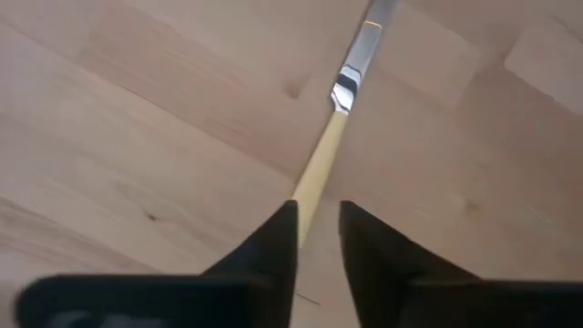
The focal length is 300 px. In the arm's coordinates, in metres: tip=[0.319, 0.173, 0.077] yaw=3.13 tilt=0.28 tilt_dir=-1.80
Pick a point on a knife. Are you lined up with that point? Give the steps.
Knife: at (311, 186)
Spot straight below the gripper: (299, 182)
Offset right in the picture ≈ 0.006 m
Offset up in the picture ≈ -0.002 m
Picture right, in the arm's axes = (cos(yaw), sin(yaw)) = (cos(3.13), sin(3.13)) = (-1.000, 0.012)
Picture up, in the arm's axes = (-sin(yaw), cos(yaw)) = (-0.012, -1.000)
Move = offset right × picture right + offset up × picture up = 0.006 × (-1.000, 0.012) + (-0.002) × (-0.012, -1.000) = (-0.006, 0.002) m
Goal = tip + move = (0.319, 0.173) + (-0.006, 0.002) = (0.313, 0.175) m
Length of the move = √((-0.006)² + 0.002²) = 0.006 m
Lined up (within 0.02 m)? 0.006 < 0.02, so yes
